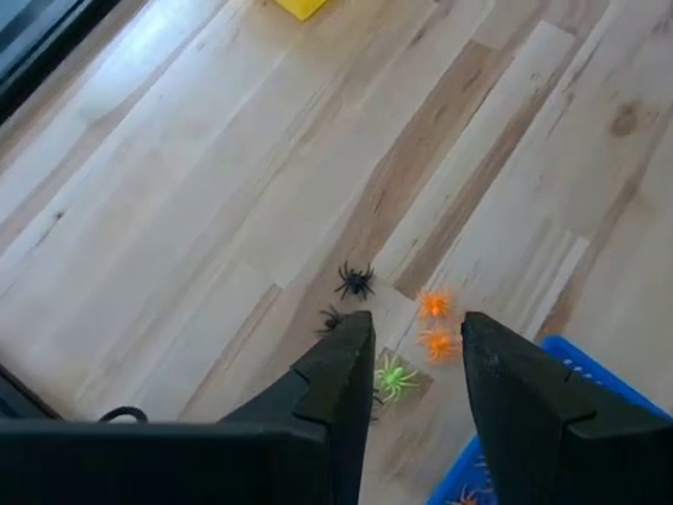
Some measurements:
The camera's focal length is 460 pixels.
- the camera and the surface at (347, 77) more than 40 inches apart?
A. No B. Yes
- A
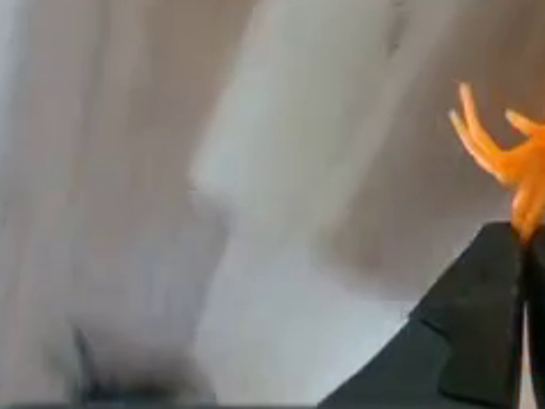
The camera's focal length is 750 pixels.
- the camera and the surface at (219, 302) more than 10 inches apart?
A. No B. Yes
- A
